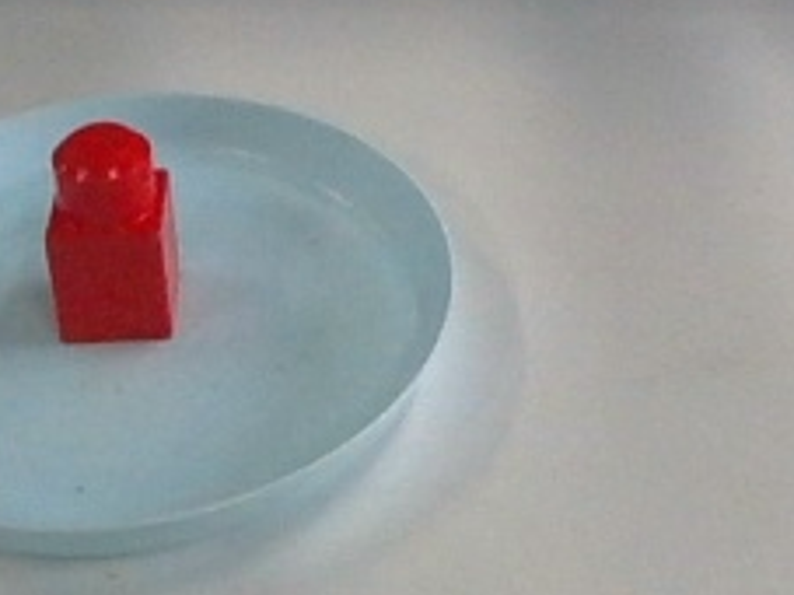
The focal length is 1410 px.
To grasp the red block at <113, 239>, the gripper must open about 3.2 cm.
